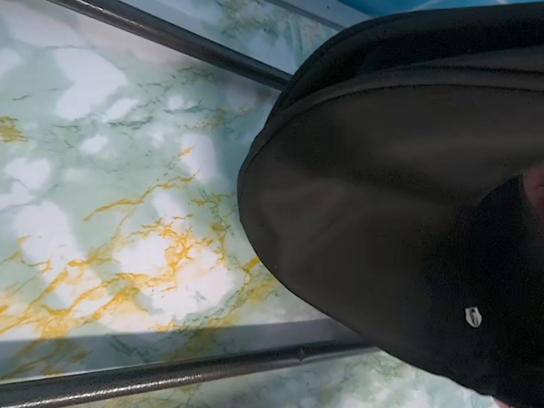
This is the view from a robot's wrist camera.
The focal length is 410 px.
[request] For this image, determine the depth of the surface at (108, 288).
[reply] 22.2 cm.
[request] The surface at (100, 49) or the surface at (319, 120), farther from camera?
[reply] The surface at (100, 49).
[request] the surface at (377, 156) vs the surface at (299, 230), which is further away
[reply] The surface at (299, 230).
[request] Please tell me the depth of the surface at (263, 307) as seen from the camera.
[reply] 30.7 cm.
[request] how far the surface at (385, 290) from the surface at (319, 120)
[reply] 14.8 cm.
